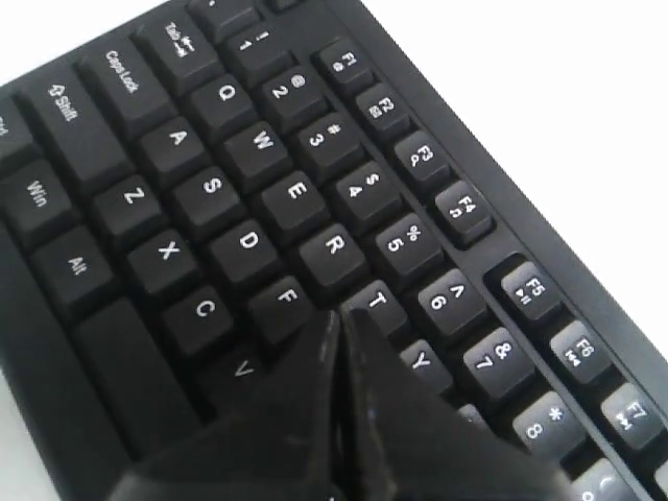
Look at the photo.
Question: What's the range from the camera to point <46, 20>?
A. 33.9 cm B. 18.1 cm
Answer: B

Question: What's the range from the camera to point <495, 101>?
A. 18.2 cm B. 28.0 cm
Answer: A

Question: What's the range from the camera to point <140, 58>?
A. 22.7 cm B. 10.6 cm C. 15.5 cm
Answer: C

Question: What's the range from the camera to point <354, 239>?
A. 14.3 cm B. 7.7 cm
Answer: A

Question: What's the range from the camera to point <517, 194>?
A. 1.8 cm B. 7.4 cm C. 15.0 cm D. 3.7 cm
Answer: C

